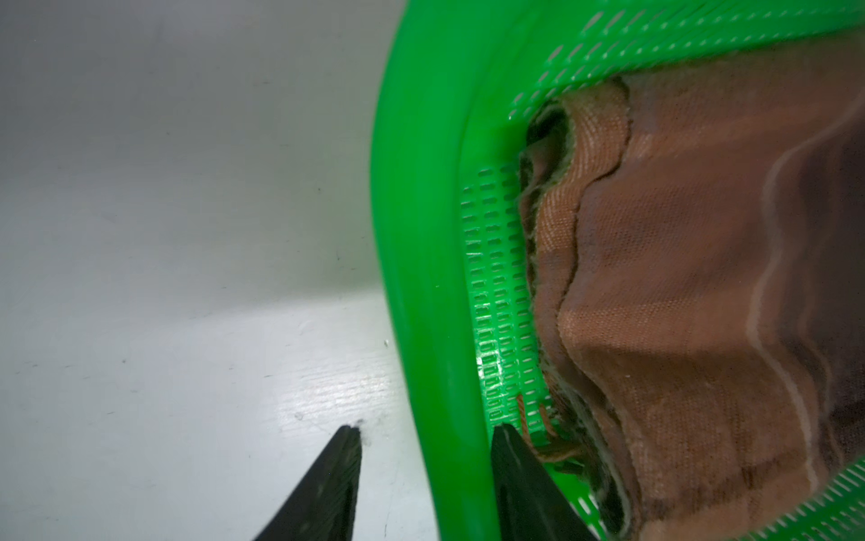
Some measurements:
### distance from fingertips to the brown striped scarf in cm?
14.9

